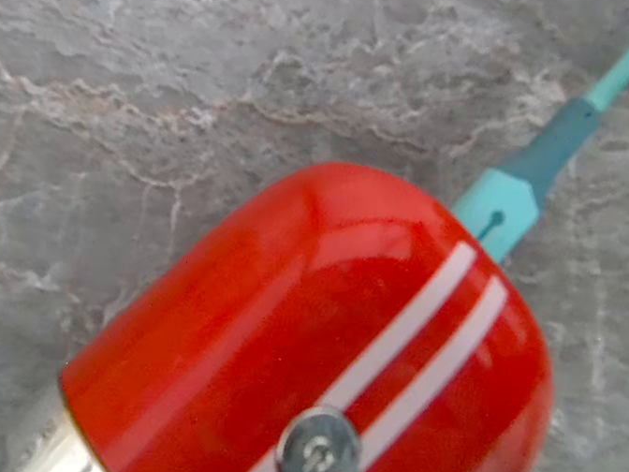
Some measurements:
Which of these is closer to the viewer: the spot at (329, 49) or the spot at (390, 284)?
the spot at (390, 284)
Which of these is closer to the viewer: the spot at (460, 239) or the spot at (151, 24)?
the spot at (460, 239)
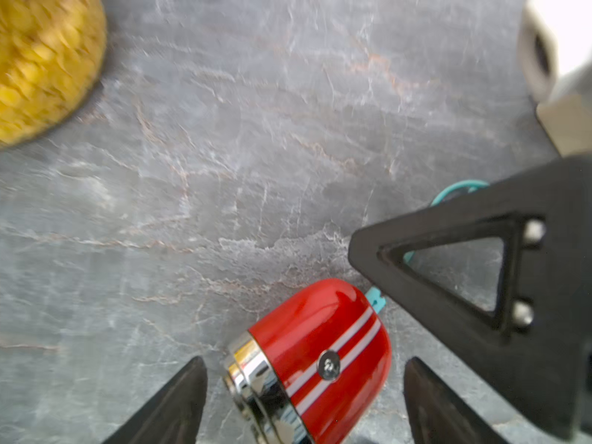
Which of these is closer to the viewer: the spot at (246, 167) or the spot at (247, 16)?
the spot at (246, 167)
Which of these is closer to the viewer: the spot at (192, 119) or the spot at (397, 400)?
the spot at (397, 400)
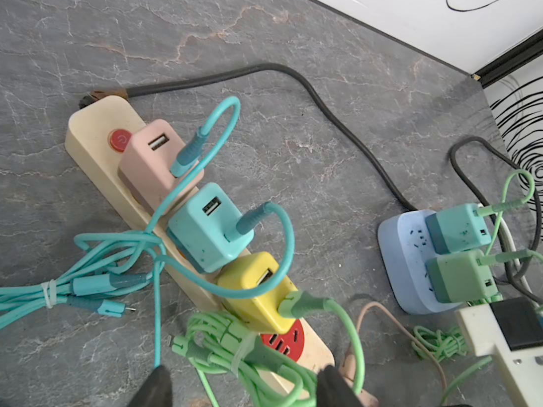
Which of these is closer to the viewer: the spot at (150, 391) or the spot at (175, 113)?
the spot at (150, 391)
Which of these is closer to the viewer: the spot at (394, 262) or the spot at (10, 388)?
the spot at (10, 388)
